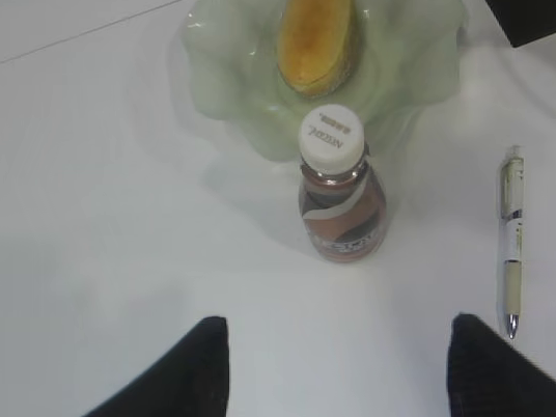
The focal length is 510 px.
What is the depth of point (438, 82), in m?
0.39
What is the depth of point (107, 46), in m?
0.47
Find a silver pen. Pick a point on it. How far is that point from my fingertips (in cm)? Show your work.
Where the fingertips would meet: at (338, 352), depth ≈ 12.0 cm
Silver pen: at (512, 167), depth ≈ 39.8 cm
Ahead = object depth - fingertip depth = 39.8 - 12.0 = 27.8 cm
Right of the fingertips ≈ 14.1 cm
Down from the fingertips ≈ -7.1 cm
Total distance = √(ahead² + right² + down²) = √(27.8² + 14.1² + (-7.1)²) = 32.0 cm
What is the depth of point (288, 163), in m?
0.42
